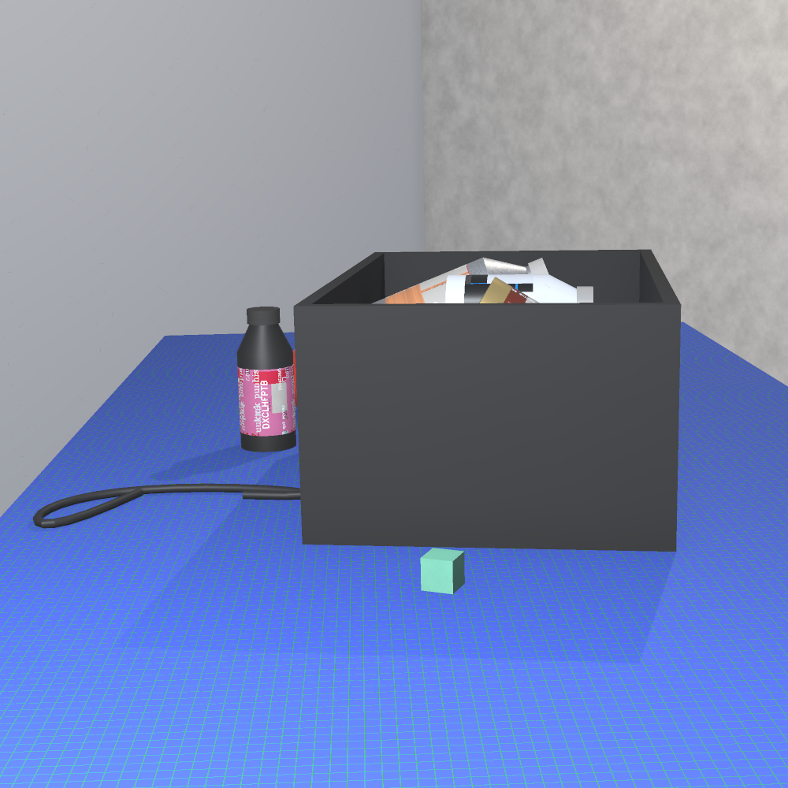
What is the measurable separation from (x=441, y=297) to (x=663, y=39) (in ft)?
8.940

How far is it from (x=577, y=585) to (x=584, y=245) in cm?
315.9

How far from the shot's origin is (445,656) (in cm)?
75.3

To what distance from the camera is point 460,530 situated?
0.942 meters

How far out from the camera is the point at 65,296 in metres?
3.608

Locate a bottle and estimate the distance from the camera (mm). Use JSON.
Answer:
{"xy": [265, 384], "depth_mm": 1219}

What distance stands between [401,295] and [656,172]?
2.701m

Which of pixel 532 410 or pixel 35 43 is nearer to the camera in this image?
pixel 532 410

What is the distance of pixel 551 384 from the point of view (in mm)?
913

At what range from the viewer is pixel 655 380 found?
90.3 centimetres

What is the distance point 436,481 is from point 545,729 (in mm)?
298

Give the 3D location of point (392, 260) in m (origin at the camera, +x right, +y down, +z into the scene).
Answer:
(-0.002, -0.127, 1.283)

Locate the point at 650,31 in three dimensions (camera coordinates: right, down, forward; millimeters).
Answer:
(693, -978, 3658)

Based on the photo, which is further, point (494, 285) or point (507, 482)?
point (494, 285)

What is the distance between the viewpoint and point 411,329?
91.8 centimetres

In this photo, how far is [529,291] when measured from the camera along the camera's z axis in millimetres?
1078

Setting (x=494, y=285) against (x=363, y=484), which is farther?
(x=494, y=285)

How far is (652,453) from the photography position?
913 mm
